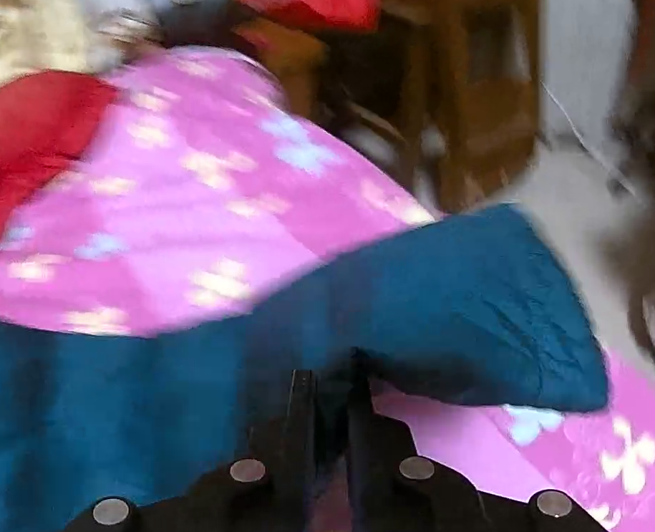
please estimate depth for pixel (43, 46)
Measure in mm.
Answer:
495 millimetres.
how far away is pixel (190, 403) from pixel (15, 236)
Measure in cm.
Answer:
28.6 centimetres.
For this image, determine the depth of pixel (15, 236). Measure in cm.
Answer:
34.8 centimetres.
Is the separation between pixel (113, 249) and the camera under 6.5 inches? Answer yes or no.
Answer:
No.
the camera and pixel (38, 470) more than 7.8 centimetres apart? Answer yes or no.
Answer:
Yes.
